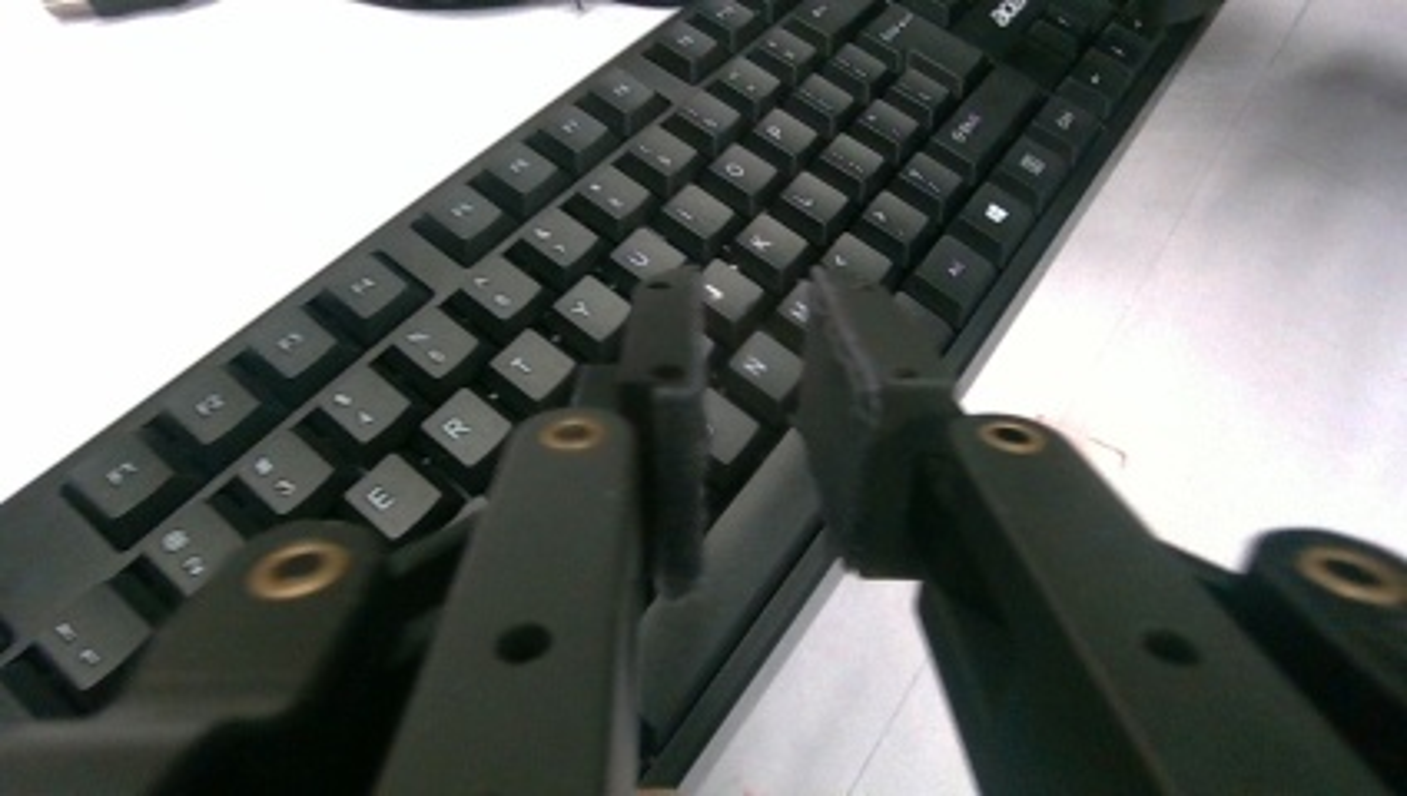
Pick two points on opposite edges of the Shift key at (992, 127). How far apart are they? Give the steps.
True size ≈ 1.7 cm
Endpoints: (963, 104), (1010, 141)
Size in pixels = √((1010 − 963)² + (141 − 104)²) = 60 px
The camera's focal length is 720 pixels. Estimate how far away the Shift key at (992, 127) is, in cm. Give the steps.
Distance from the camera = focal length × true size ÷ size in pixels = 720 × 1.7 ÷ 60 = 20.4 cm
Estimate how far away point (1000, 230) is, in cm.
18.4
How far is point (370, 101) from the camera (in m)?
0.21
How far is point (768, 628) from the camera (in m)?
0.14
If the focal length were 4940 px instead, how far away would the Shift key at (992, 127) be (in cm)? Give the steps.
Distance from the camera = focal length × true size ÷ size in pixels = 4940 × 1.7 ÷ 60 = 140.0 cm
